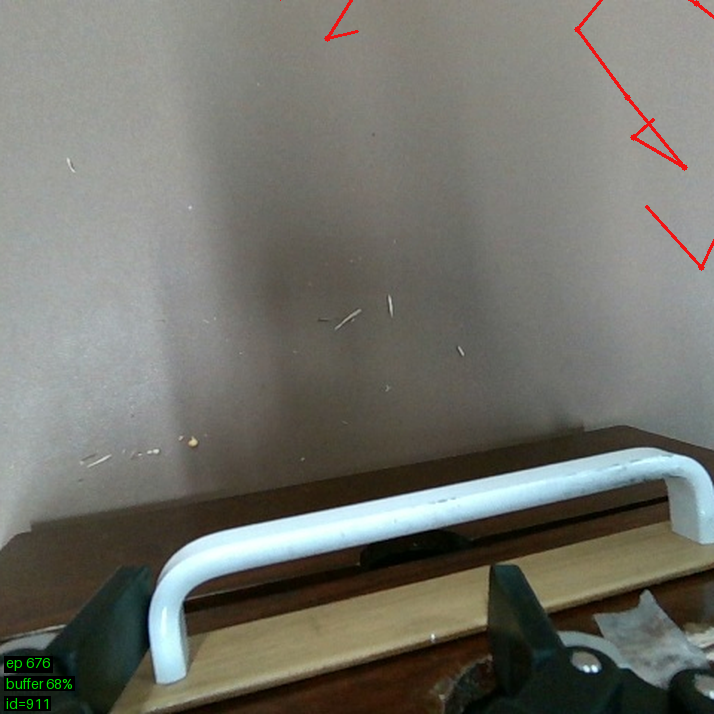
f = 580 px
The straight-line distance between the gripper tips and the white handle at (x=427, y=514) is 3.8 cm.
